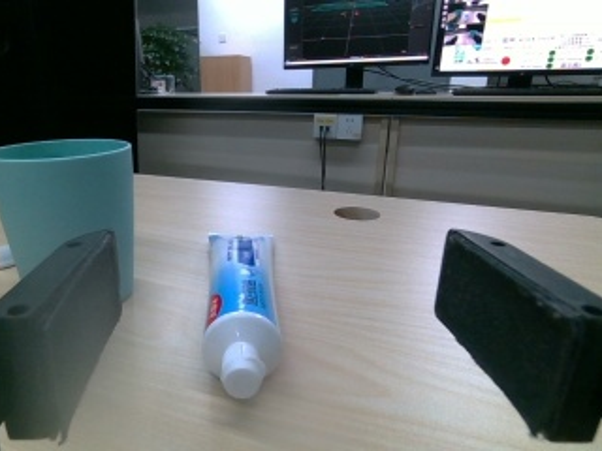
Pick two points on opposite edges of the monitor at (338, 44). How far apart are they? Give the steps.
Real size ≈ 58.4 cm
Endpoints: (285, 44), (431, 44)
Size in the image = 431 - 285 = 146 px
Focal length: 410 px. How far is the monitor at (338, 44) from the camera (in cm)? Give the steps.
Distance from the camera = focal length · real size / size in the image = 410 · 58.4 / 146 = 164.0 cm
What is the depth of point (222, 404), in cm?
18.2
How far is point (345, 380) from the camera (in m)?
0.20
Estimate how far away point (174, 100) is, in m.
1.54
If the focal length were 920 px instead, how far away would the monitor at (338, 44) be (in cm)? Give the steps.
Distance from the camera = focal length · real size / size in the image = 920 · 58.4 / 146 = 368.0 cm
